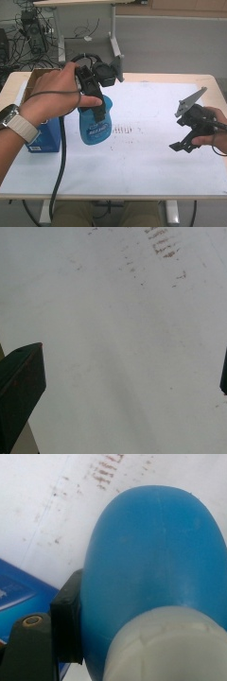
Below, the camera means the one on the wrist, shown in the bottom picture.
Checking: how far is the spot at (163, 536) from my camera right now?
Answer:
7.6 cm, roughly.
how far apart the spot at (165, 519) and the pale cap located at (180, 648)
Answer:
They're about 4.9 cm apart.
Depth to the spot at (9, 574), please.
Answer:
Roughly 34.0 cm from the viewpoint.
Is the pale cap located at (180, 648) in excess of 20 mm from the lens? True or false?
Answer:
True.
